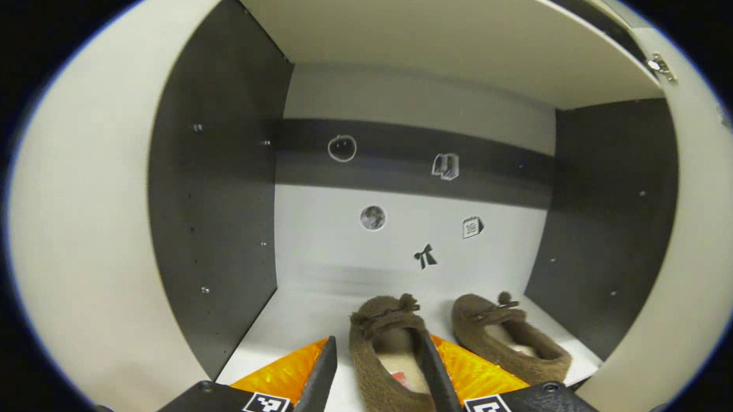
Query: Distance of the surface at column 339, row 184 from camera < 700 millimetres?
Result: yes
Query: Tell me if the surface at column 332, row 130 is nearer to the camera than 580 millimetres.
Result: yes
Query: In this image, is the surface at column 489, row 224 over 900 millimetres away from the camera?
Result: no
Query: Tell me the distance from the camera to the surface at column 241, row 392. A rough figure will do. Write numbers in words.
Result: sixty-five millimetres
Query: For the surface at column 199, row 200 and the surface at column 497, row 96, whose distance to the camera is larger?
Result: the surface at column 497, row 96
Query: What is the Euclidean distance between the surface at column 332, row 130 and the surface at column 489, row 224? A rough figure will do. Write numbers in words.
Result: two hundred eighty-eight millimetres
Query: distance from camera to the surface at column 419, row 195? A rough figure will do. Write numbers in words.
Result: three hundred fifty-three millimetres
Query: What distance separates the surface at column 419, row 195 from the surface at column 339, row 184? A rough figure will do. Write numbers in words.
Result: one hundred sixteen millimetres
